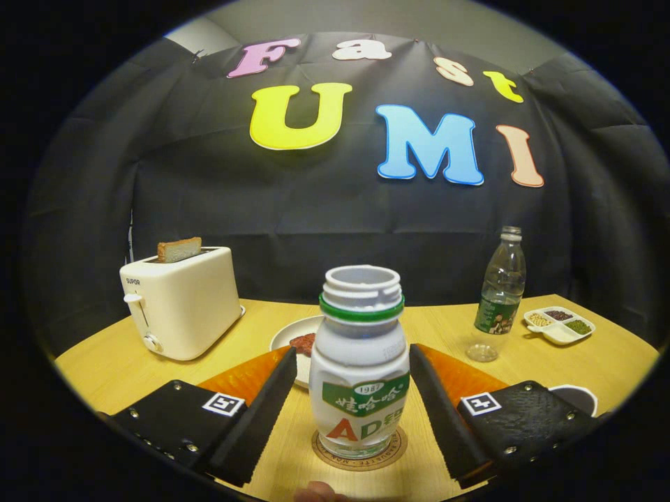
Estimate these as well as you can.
- closer to camera (the white bottle located at (359, 362) vs the white plate located at (294, 340)): white bottle
- distance from camera to the spot at pixel (199, 267) (metres): 0.302
- sensor-to-cream toaster located at (181, 302) distance (metres): 0.249
- Euclidean distance the cream toaster located at (181, 302) to the white plate located at (294, 340) (metres): 0.184
- the spot at pixel (282, 106) camera range (metres): 0.521
- the spot at pixel (543, 184) z-depth (metres): 0.542
